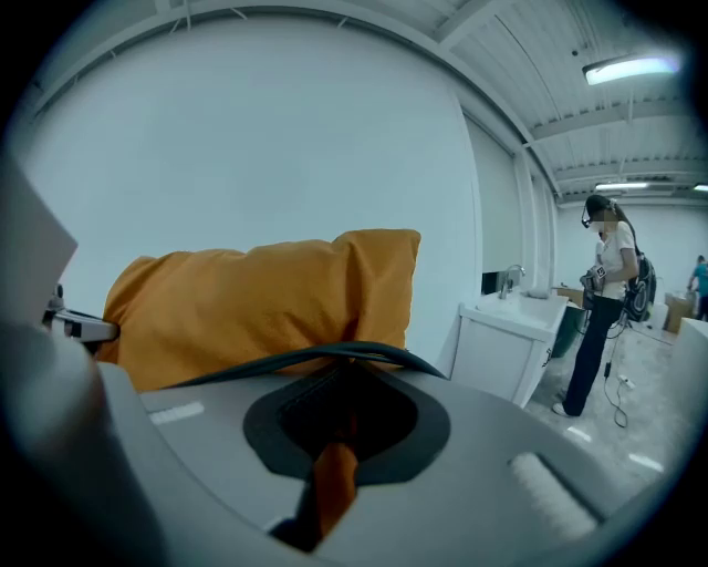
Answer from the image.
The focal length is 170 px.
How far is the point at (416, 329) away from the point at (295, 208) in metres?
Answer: 0.716 m.
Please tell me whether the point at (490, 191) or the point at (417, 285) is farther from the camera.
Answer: The point at (490, 191).
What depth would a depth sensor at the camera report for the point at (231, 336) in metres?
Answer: 0.102 m.
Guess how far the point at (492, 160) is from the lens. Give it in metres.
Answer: 1.174 m.
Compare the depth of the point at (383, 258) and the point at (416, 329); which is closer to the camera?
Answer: The point at (383, 258).
